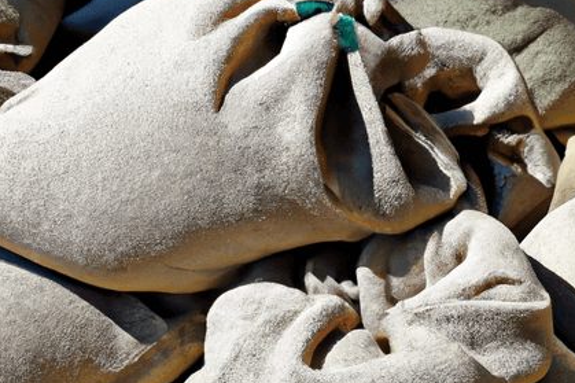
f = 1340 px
- Depth to the green rope tie at (341,24), please. Round it.
- 103 cm
- The spot at pixel (95,305) is how far from the camera? Round it.
- 107 cm
- What's the as-the-crow-flies distance from the spot at pixel (391,229) to the green rope tie at (341,24)? Round it.
- 16 cm
- Estimate the distance from the camera to the spot at pixel (391,229). Round it.
- 104 cm
- Is the spot at pixel (80,297) nearer than 50 cm to the camera or not?
- No
- Depth estimate for the spot at pixel (87,155), please. Round it.
- 102 cm
